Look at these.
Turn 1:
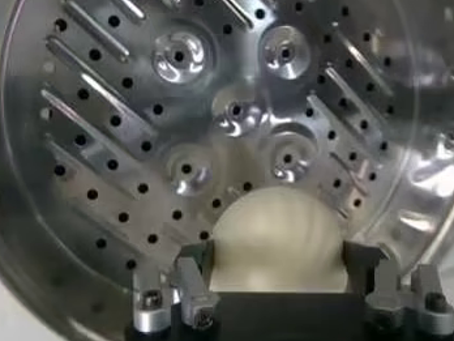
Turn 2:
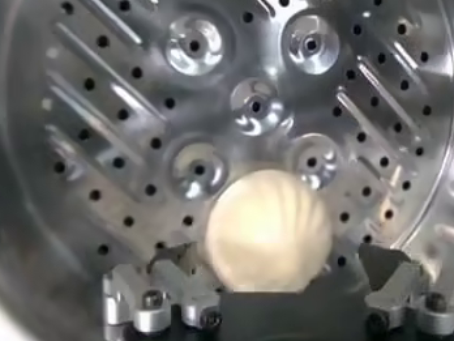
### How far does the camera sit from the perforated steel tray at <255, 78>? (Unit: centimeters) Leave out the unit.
25.6

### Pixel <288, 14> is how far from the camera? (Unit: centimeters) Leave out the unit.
25.1

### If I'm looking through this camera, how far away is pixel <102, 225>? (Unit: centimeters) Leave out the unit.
25.6

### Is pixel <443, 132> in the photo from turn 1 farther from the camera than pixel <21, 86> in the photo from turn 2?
yes

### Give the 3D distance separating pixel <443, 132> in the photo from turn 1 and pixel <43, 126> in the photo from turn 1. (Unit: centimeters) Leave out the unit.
26.0

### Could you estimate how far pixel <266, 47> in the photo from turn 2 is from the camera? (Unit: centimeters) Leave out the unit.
25.3

